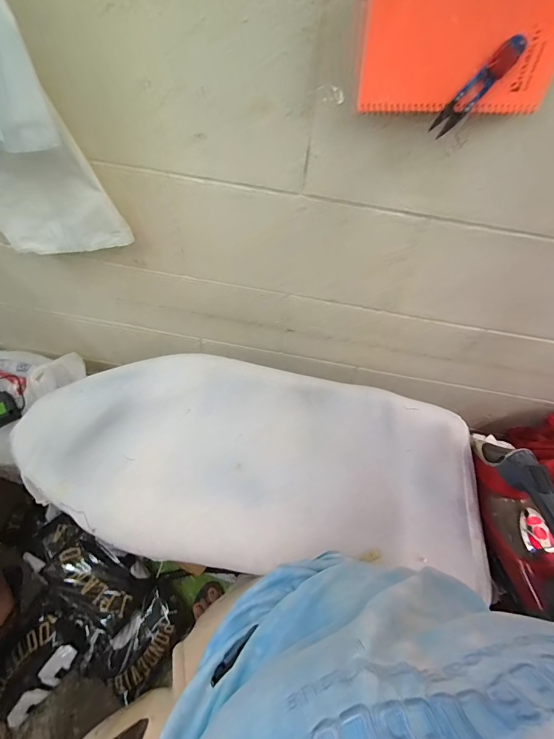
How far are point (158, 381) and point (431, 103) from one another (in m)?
0.547

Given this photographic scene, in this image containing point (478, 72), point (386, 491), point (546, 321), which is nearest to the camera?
point (478, 72)

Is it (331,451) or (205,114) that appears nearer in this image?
(205,114)

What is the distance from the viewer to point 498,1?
12.85 inches

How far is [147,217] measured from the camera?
0.611 meters

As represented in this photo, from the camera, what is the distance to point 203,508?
516 mm

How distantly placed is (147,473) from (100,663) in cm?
78.8

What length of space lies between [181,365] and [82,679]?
93.8 centimetres

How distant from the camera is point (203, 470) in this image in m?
0.540

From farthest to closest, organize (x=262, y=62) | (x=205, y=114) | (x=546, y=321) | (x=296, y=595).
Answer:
1. (x=546, y=321)
2. (x=205, y=114)
3. (x=262, y=62)
4. (x=296, y=595)

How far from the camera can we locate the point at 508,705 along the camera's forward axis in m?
0.160

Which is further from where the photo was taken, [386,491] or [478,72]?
[386,491]

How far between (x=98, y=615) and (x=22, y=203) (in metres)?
1.023

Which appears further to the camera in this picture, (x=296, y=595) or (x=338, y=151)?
(x=338, y=151)

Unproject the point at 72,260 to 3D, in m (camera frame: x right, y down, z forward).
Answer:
(-0.421, -0.225, 0.709)

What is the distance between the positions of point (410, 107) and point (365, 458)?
48.7 cm

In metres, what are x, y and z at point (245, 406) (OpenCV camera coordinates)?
(-0.055, 0.064, 0.596)

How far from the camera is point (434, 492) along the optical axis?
0.554m

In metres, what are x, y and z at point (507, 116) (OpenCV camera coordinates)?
(0.274, -0.300, 0.409)

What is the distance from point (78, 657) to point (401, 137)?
1.331 metres

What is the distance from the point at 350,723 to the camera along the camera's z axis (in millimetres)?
150

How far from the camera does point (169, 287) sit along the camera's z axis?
29.44 inches

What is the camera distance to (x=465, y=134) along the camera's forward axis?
1.411ft
